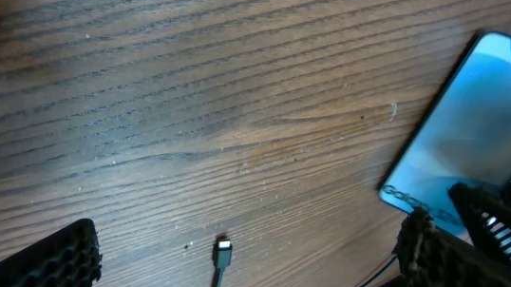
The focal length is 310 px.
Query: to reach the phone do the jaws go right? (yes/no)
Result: Yes
